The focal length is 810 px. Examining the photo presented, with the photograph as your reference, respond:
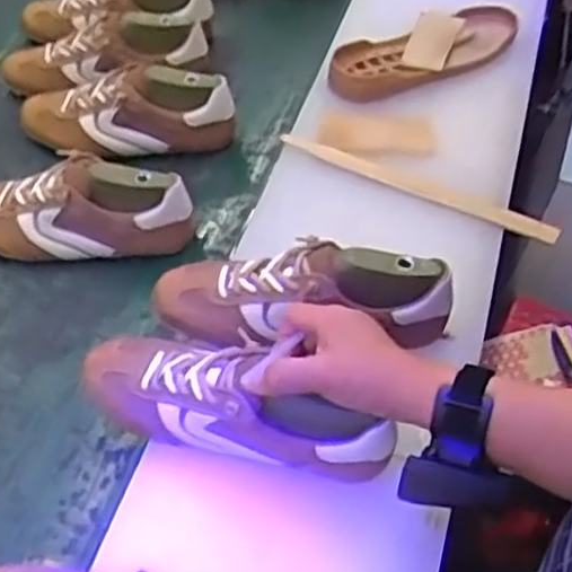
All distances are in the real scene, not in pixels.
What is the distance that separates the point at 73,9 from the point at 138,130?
262 millimetres

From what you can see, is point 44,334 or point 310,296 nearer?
point 310,296

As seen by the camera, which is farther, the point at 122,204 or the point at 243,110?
the point at 243,110

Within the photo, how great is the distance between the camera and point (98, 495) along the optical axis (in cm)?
67.6

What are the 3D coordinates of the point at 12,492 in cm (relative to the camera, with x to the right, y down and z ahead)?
(-23.7, 17.9, 69.7)

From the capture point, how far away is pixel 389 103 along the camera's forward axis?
3.085ft

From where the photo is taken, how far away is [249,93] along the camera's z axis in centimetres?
102.7

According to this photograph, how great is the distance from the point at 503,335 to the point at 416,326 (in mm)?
421

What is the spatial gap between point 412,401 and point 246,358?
0.129m

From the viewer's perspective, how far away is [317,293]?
26.43 inches

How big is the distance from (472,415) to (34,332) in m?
0.463

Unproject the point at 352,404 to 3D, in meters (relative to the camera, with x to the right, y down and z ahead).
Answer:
(0.047, 0.083, 0.570)

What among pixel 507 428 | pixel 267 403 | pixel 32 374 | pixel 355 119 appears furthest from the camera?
pixel 355 119

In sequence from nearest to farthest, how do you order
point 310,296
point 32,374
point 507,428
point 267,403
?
point 507,428 → point 267,403 → point 310,296 → point 32,374

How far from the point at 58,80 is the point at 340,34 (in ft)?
1.445

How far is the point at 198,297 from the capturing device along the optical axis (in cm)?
70.3

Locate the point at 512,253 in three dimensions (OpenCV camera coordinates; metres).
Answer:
(0.294, -0.042, 1.063)

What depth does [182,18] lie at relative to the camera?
1.099 m

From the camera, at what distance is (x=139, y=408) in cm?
63.8

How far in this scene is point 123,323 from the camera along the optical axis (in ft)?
2.631

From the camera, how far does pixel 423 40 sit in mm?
1033

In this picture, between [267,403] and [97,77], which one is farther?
[97,77]

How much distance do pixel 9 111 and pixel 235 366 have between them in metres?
0.605
